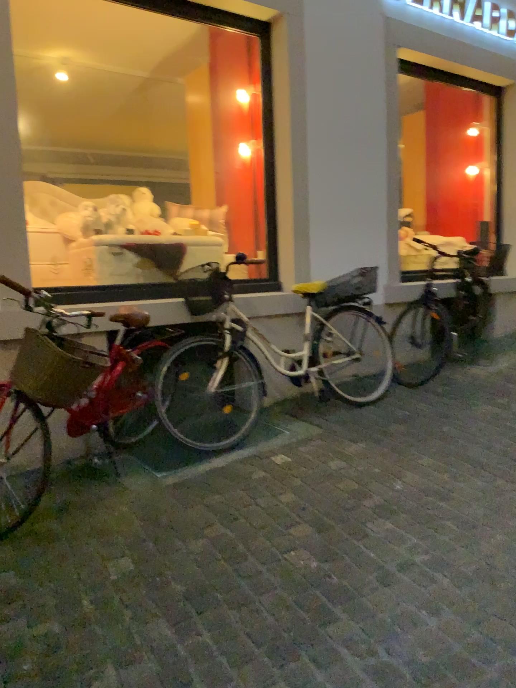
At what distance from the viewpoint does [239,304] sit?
4012 mm

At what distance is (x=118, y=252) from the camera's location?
378cm

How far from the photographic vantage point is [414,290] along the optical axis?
4691 mm

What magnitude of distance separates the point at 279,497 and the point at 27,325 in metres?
1.39

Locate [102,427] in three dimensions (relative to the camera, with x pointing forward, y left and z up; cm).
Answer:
(338, 92, -54)

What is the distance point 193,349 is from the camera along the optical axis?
3.51m

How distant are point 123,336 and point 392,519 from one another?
6.57 ft

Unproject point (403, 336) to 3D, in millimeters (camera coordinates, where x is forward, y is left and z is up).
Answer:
(4559, -1171, 4)

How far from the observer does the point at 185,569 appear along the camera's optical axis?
2.18 meters

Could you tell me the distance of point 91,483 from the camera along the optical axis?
2.94 meters

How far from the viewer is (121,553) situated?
7.59 ft

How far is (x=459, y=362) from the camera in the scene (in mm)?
4855

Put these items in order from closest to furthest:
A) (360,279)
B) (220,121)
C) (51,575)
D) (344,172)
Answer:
(51,575) < (360,279) < (344,172) < (220,121)

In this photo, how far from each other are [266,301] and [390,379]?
1.12m

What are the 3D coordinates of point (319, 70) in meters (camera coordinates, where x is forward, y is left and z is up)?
(4.25, -0.47, 1.99)

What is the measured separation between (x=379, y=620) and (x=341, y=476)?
108 centimetres

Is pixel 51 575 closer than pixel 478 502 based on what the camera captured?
Yes

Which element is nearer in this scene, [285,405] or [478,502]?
[478,502]

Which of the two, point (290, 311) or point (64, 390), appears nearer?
point (64, 390)

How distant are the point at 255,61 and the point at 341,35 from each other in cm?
72

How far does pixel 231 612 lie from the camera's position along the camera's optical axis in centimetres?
193

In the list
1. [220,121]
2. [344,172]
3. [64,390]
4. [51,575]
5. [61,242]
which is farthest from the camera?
[220,121]

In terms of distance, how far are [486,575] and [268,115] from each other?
10.9 feet
